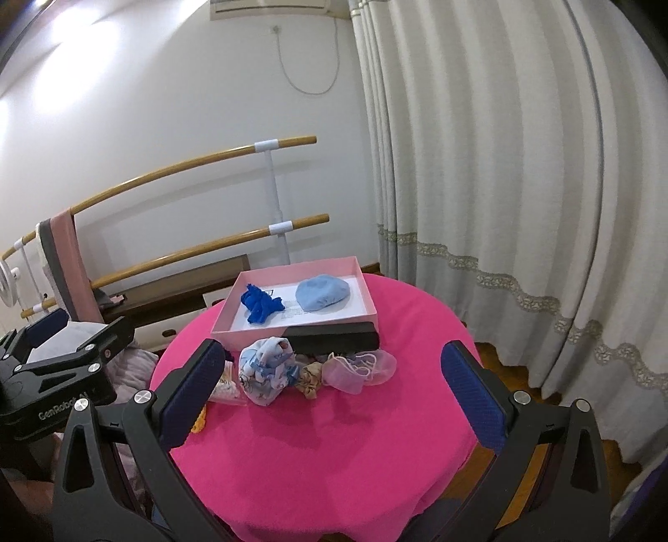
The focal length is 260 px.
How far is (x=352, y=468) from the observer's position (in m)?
0.222

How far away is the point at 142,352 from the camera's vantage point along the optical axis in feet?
2.319

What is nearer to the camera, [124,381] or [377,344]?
[377,344]

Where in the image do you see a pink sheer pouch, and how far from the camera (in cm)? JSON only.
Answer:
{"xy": [360, 368], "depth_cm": 30.8}

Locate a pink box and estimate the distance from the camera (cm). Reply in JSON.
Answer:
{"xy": [370, 302], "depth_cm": 46.1}

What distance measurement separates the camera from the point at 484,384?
0.073 m

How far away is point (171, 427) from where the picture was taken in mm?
61

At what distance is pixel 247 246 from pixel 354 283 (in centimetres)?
135.2

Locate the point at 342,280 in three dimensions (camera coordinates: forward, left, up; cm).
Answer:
(56.8, -2.7, -2.2)

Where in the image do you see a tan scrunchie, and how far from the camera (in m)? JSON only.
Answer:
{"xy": [309, 377], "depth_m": 0.321}

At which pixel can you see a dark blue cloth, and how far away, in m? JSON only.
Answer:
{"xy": [259, 305], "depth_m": 0.491}

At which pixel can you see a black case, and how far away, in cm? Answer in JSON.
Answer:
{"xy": [334, 335], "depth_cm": 35.1}

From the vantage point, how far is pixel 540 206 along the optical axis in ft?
2.211

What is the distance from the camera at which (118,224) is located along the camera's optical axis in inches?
50.83

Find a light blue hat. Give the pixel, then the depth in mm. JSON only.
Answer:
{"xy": [322, 292], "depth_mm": 522}

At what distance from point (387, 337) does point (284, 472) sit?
0.269m

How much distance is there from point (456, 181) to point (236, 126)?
138.1 centimetres

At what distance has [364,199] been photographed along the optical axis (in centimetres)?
207.9

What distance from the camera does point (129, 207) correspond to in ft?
4.235

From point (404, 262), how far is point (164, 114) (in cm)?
191.7

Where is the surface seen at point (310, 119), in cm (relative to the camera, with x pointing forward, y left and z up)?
(162.1, 13.9, 109.3)

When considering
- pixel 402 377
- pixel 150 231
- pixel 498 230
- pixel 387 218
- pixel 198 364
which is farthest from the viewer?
pixel 387 218
